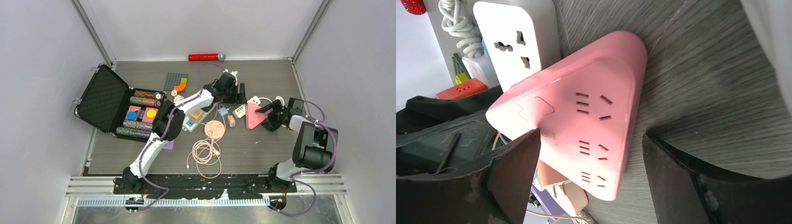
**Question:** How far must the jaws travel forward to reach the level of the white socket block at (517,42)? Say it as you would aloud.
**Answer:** five centimetres

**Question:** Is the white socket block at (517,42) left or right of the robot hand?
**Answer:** left

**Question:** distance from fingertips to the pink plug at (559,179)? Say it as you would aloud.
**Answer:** thirteen centimetres

